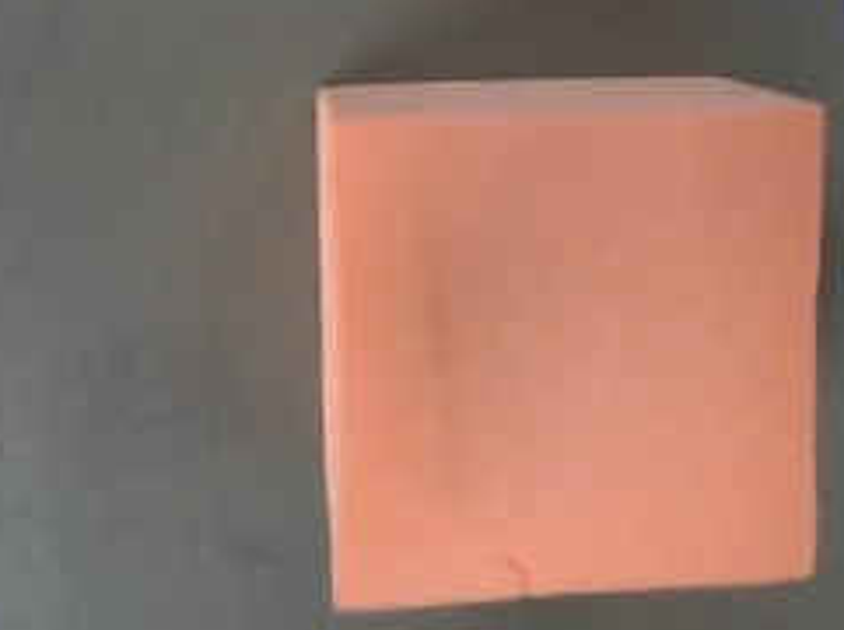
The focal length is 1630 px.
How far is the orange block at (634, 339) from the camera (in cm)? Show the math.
Actual size ≈ 6.0 cm
Endpoints: (322, 346), (813, 336)
Size in the image = sqrt((813 - 322)^2 + (346 - 336)^2) = 491 px
Distance from the camera = focal length * actual size / size in the image = 1630 * 6.0 / 491 = 19.9 cm
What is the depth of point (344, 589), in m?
0.197
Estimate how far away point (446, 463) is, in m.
0.196
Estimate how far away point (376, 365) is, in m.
0.193
